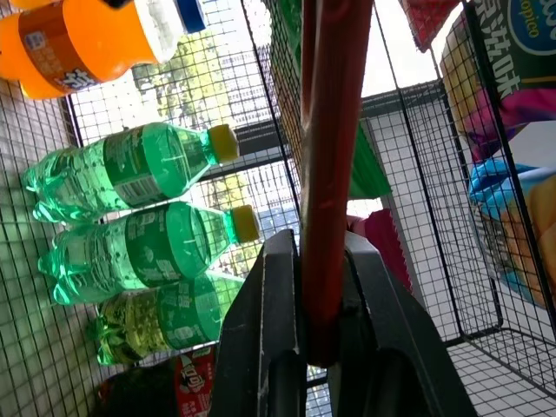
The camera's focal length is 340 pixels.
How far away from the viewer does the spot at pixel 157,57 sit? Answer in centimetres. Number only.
27.3
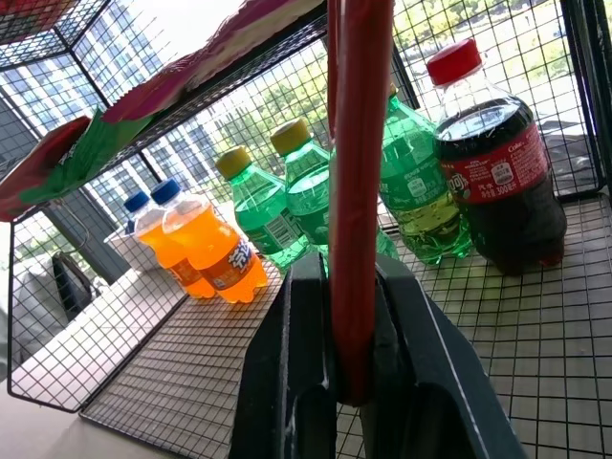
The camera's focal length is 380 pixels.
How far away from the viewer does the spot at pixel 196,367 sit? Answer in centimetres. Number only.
38.1
